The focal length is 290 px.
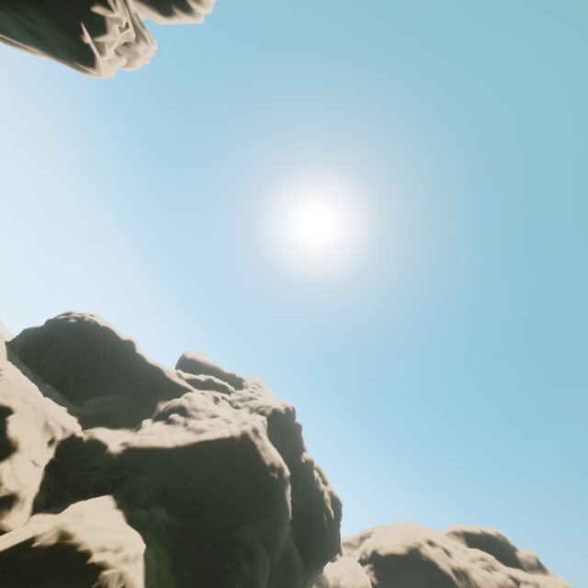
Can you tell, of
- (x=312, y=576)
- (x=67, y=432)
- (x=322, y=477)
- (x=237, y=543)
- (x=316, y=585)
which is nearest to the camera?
(x=67, y=432)

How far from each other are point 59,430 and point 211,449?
638 inches

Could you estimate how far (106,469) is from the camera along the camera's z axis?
29.0 metres

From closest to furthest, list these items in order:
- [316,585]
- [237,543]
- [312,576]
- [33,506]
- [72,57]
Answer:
[72,57]
[33,506]
[237,543]
[312,576]
[316,585]

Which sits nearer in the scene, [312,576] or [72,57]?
[72,57]

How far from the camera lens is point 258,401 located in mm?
53688

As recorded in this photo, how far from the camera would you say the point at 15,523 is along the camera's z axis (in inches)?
869

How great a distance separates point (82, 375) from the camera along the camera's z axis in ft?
145

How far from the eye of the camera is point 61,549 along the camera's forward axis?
67.1ft

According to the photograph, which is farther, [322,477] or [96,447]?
[322,477]

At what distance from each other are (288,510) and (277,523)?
6.95ft

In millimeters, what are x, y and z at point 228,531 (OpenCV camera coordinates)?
(-7408, 26784, 33156)

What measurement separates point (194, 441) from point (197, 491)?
5.31m

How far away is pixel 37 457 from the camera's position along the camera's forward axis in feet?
81.7

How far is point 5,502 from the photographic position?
2141cm

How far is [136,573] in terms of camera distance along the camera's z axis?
21.9 meters

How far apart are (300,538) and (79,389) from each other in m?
43.0

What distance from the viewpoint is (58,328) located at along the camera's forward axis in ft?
154

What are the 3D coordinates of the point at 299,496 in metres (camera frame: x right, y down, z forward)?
(1.10, 37.32, 54.16)

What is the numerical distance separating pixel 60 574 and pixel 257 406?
33.9 metres

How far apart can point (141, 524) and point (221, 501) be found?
923 centimetres

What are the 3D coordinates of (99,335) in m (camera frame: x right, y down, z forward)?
(-32.03, 6.89, 48.47)

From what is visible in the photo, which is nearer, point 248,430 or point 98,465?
point 98,465
